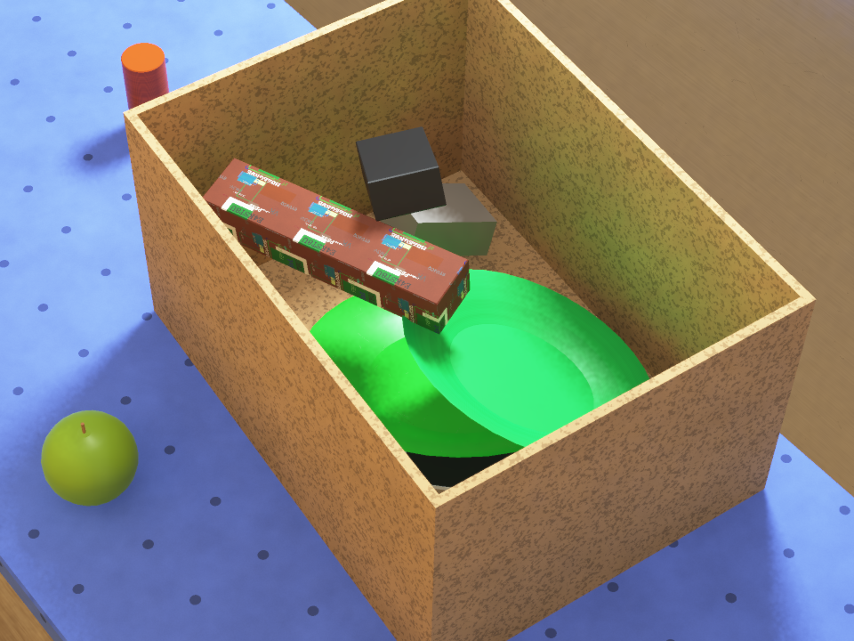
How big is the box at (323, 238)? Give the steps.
Real size ≈ 20.3 cm
Endpoints: (210, 187), (462, 301)
Size in the image = √((462 − 210)² + (301 − 187)²) = 277 px
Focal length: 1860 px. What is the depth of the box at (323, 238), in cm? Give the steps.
Distance from the camera = focal length × real size / size in the image = 1860 × 20.3 / 277 = 136.3 cm
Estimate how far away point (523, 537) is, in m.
1.209
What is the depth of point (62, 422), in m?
1.348
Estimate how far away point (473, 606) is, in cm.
123.7
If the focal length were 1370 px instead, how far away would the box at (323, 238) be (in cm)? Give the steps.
Distance from the camera = focal length × real size / size in the image = 1370 × 20.3 / 277 = 100.4 cm
